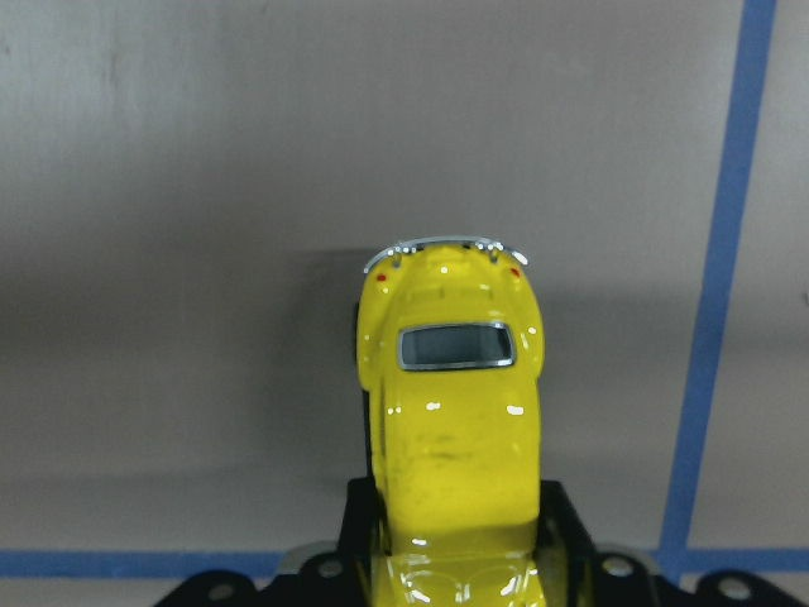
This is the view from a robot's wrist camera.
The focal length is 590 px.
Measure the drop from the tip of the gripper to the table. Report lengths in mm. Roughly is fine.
Roughly 28 mm.

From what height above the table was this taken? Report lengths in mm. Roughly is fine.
Roughly 171 mm.

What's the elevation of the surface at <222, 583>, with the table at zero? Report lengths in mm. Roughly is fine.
Roughly 80 mm.

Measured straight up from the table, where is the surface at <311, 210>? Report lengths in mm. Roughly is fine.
Roughly 0 mm.

